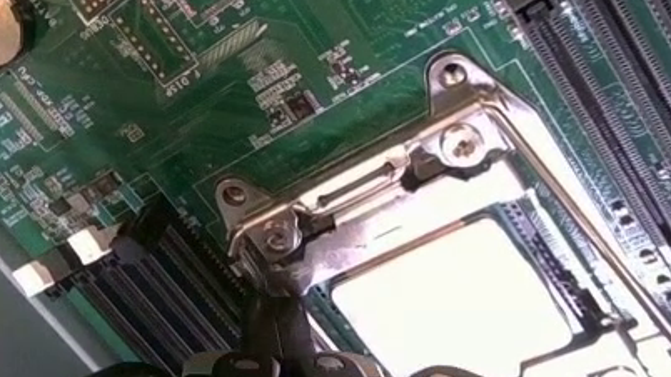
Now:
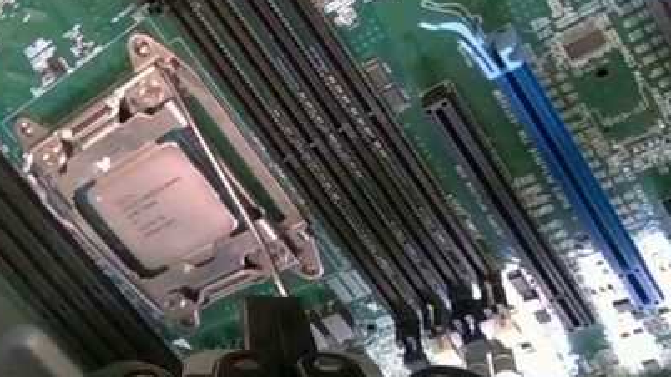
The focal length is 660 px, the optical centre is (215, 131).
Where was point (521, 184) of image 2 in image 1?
out of view
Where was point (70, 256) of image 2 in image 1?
hidden
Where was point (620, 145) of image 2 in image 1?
out of view
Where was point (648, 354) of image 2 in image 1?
out of view
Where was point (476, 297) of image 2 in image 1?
out of view
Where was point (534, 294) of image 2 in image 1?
out of view
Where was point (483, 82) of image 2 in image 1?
out of view
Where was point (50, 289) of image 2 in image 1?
out of view
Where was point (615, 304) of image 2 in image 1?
out of view
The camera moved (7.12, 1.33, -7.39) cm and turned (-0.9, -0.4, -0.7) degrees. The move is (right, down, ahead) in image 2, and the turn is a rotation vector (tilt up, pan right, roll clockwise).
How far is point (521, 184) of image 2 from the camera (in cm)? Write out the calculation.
In image 1: out of view, so can't triangulate
Estimated depth ≈ 19.5 cm
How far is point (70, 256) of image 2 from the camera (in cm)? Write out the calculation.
In image 1: hidden, so can't triangulate
Estimated depth ≈ 24.6 cm
